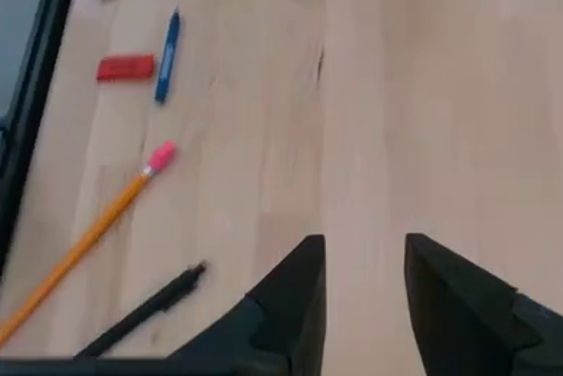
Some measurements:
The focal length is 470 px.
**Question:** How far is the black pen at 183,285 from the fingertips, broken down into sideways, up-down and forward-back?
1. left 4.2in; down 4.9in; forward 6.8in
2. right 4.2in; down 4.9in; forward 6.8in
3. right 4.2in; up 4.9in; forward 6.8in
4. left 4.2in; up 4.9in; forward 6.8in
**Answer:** 1

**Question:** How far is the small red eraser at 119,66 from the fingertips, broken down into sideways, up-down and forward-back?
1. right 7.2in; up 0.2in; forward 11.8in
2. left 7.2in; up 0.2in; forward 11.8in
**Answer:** 2

